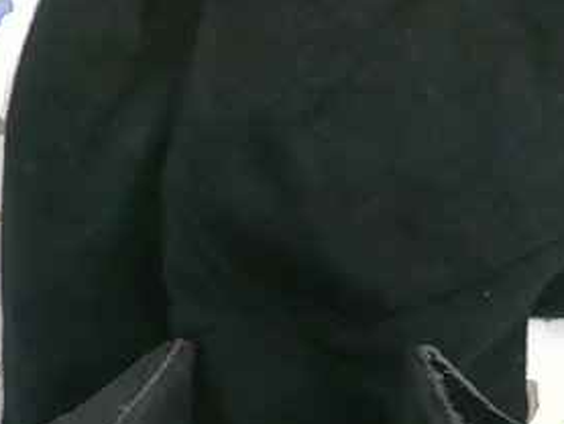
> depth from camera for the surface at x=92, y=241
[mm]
I'd estimate 166 mm.
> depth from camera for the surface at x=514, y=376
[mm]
I'd estimate 203 mm.
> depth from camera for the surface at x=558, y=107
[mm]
I'd estimate 179 mm.
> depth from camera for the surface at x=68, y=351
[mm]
I'd estimate 165 mm.
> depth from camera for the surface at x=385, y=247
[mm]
I'd estimate 168 mm.
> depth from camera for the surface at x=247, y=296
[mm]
I'd estimate 167 mm.
